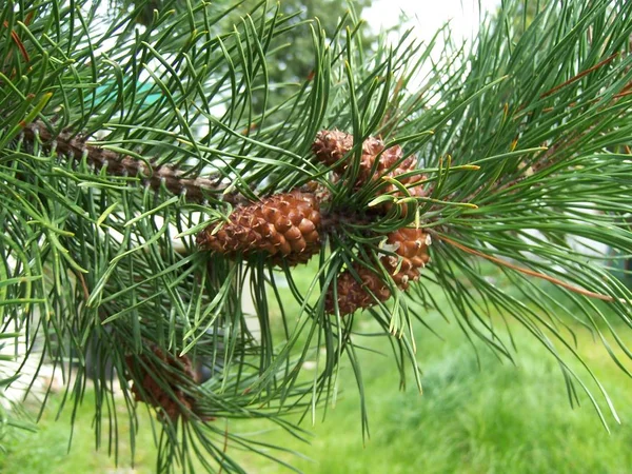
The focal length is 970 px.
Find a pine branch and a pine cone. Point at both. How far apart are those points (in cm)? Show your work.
Pine branch: pixel (130, 166), depth ≈ 38.6 cm
Pine cone: pixel (270, 229), depth ≈ 35.9 cm
Offset across the image ≈ 6.2 cm
Depth offset = 38.6 − 35.9 = 2.7 cm
Straight-line distance = √(offset across the image² + depth offset²) = √(6.2² + 2.7²) = 6.8 cm
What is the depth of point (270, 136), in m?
0.433
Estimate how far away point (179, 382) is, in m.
0.467
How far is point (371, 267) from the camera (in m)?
0.366
